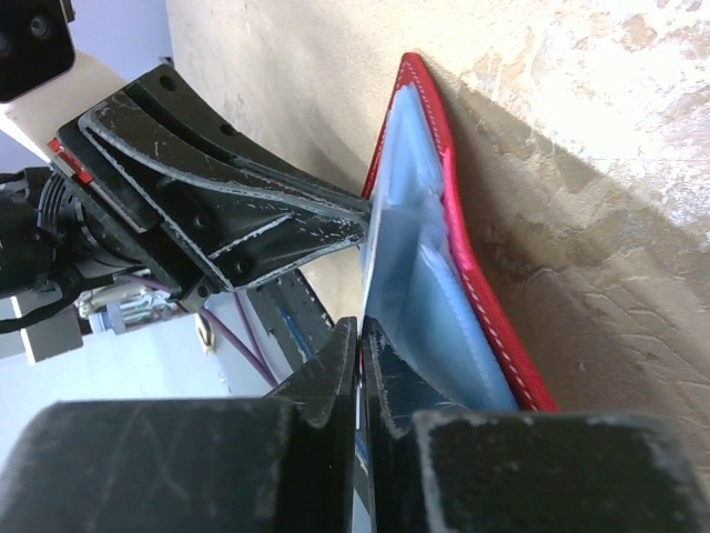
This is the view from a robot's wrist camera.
Along the camera's viewing axis, the surface at (388, 21) is 0.169 metres out.
Looking through the camera, the surface at (632, 57) is about 0.099 metres away.
The actual distance between the surface at (432, 290) and the surface at (227, 178) is close to 0.096 metres.
Of the surface at (432, 290) and the surface at (188, 366), the more distant from the viewpoint is the surface at (188, 366).
The distance of the surface at (188, 366) from the surface at (388, 21) is about 2.847 metres.
The vector from the surface at (541, 166) to the surface at (632, 57) has a length of 0.035 metres.
